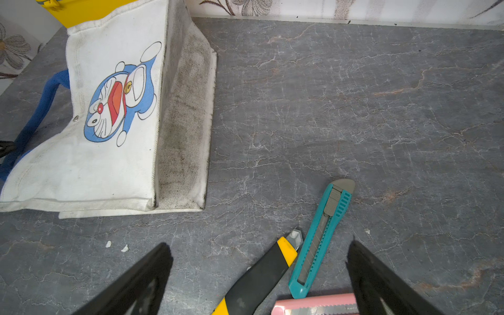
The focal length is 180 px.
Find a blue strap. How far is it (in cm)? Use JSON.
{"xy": [60, 78], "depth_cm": 31.9}
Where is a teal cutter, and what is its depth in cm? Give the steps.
Position in the image: (333, 206)
Opposite edges: (308, 232), (329, 242)
Size in pixels = sqrt((329 - 308)^2 + (242 - 232)^2) = 23 px
Actual size: about 2.9 cm
Depth = focal length * actual size / size in pixels = 180 * 2.9 / 23 = 22.7 cm
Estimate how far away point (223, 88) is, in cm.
35.9
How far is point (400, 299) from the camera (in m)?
0.061
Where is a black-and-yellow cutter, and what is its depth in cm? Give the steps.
Position in the image: (240, 302)
Opposite edges: (250, 268), (273, 286)
Size in pixels = sqrt((273 - 250)^2 + (286 - 268)^2) = 29 px
Actual size: about 3.5 cm
Depth = focal length * actual size / size in pixels = 180 * 3.5 / 29 = 21.7 cm
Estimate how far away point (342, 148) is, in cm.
28.5
